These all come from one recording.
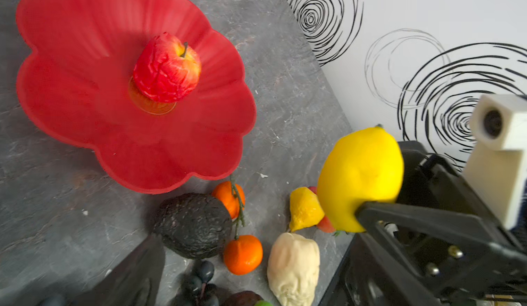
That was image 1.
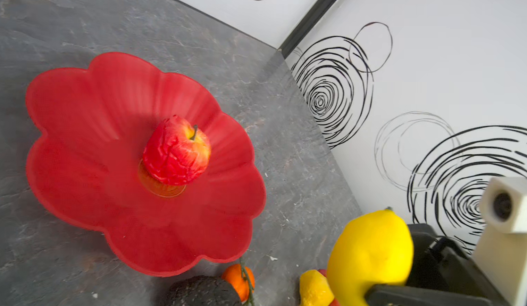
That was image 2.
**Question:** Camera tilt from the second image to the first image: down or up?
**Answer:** down

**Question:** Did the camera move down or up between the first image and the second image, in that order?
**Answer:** up

